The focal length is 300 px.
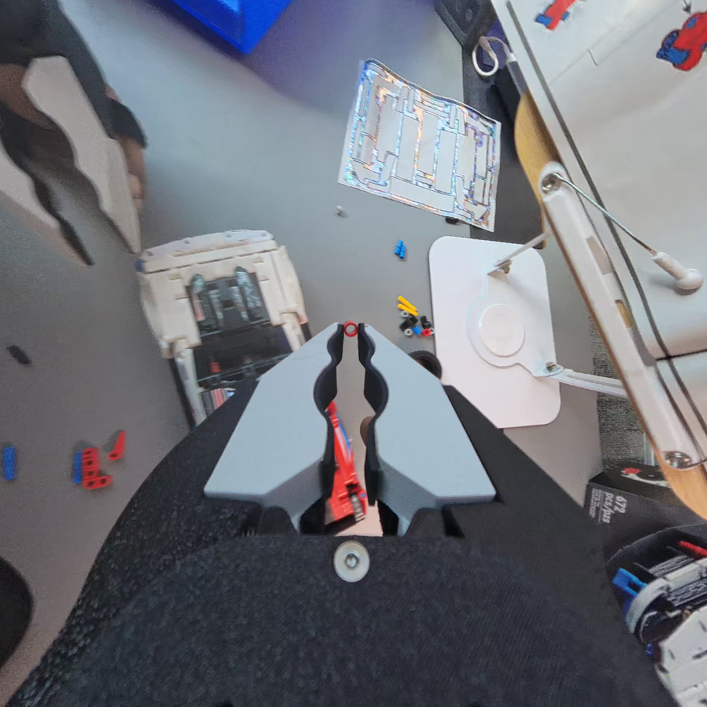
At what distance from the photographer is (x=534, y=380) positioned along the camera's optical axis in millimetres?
362

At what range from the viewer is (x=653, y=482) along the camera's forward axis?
0.33 meters

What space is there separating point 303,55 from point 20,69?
10.72 inches

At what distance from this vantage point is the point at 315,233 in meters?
0.31

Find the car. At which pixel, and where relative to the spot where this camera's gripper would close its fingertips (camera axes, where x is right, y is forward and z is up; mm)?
[218,291], offset (-108, 83, 35)

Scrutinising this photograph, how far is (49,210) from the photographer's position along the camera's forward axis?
6.92 inches

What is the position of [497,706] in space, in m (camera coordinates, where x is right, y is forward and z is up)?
(0.018, 0.037, -0.044)

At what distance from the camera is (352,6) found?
1.171ft

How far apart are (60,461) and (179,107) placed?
0.34m

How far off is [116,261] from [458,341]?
34.6 cm

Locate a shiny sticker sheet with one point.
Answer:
(421, 149)

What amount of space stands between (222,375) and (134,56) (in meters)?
0.33

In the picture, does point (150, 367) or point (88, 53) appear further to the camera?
point (150, 367)

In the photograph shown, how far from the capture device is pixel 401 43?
37.1 centimetres

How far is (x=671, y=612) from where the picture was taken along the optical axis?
262mm

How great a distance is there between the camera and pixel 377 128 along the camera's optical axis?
0.35 m

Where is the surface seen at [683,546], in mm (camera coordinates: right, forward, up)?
(300, 270, -175)

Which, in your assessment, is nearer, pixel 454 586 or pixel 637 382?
pixel 454 586
